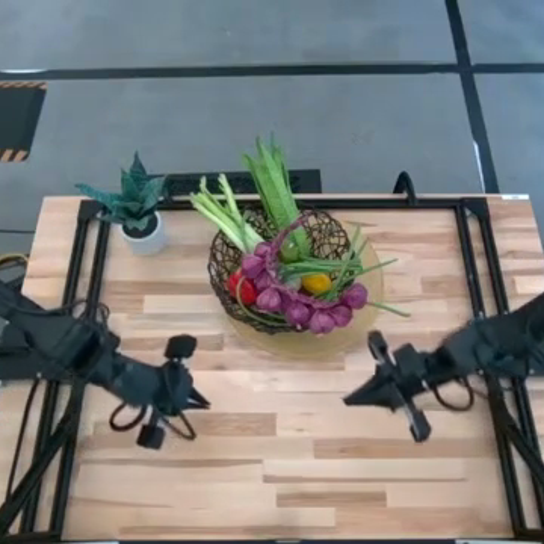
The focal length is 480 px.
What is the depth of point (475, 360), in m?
0.66
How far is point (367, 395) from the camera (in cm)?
73.9
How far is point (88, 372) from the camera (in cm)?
67.0
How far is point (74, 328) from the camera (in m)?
0.68
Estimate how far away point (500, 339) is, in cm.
74.4
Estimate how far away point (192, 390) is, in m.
0.80
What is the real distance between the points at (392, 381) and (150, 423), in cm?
38.1
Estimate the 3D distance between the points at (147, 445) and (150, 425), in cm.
2.9
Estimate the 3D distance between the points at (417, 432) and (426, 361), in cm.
11.3
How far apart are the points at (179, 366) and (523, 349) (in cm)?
62.0
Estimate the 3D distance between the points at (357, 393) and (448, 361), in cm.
14.4
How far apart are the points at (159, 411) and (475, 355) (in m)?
0.48
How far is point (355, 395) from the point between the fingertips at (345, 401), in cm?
1.9
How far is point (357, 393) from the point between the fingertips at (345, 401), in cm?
2.3
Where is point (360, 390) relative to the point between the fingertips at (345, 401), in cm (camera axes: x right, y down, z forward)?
2.3, -1.7, -0.3
